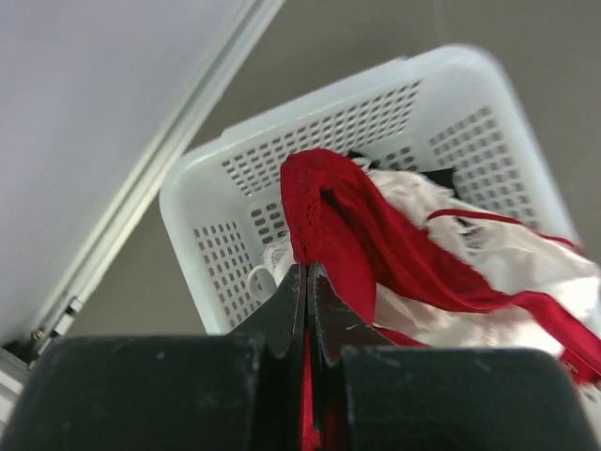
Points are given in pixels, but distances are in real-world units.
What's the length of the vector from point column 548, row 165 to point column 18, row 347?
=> 58.5 cm.
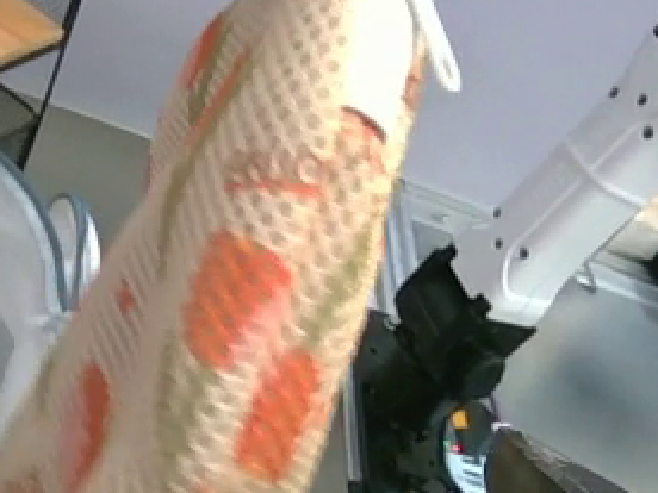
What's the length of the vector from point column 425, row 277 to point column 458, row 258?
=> 3.0 cm.
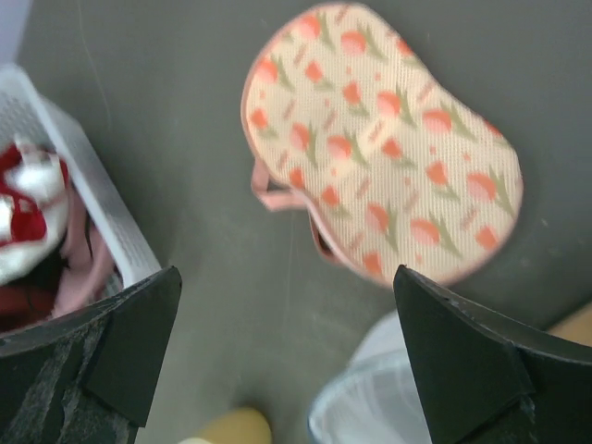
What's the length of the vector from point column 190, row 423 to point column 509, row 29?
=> 57.7 cm.
